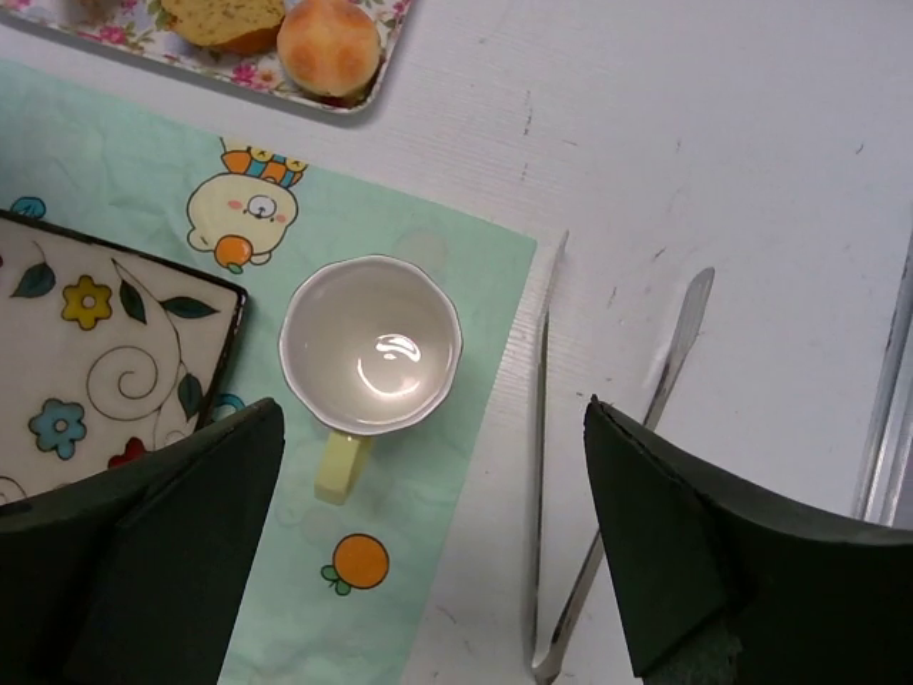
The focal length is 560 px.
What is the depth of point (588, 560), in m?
0.35
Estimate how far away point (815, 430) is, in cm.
36.5
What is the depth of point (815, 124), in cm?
39.1
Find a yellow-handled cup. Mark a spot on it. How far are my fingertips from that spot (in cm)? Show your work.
Where the fingertips would meet: at (433, 413), depth ~ 14.9 cm
Yellow-handled cup: at (368, 344), depth ~ 25.9 cm
Ahead = object depth - fingertip depth = 25.9 - 14.9 = 11.0 cm
Right of the fingertips ~ -3.4 cm
Down from the fingertips ~ -2.0 cm
Straight-line distance = sqrt(ahead**2 + right**2 + down**2) = sqrt(11.0**2 + (-3.4)**2 + (-2.0)**2) = 11.7 cm
